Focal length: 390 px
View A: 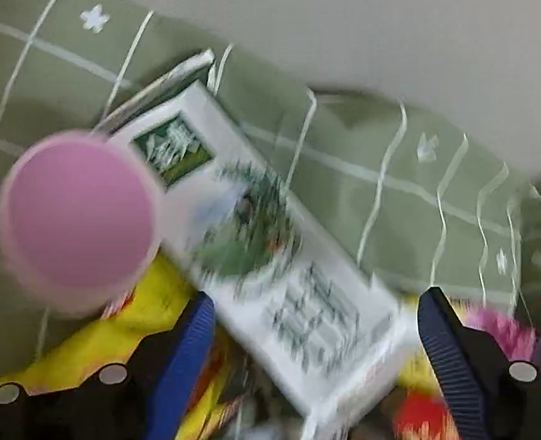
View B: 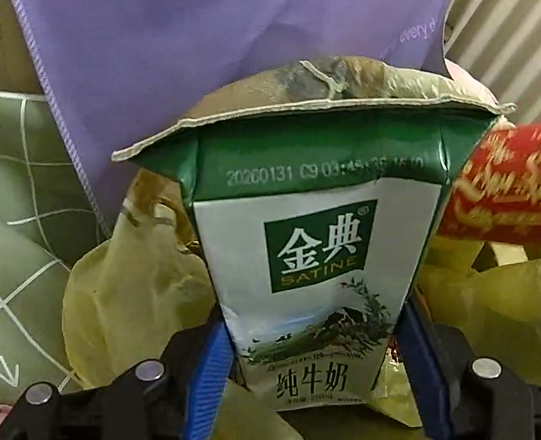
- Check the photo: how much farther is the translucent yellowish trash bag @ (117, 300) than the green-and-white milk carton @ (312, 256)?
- ~5.7 centimetres
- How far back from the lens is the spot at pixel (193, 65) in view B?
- ~20.0 centimetres
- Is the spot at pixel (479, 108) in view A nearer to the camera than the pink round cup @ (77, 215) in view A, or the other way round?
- the pink round cup @ (77, 215) in view A
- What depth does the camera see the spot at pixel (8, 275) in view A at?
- ~12.7 centimetres
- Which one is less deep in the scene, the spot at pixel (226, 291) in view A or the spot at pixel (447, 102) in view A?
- the spot at pixel (226, 291) in view A
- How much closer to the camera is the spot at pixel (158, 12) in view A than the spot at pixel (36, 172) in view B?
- 4.3 centimetres
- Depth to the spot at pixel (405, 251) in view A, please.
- ~19.0 centimetres
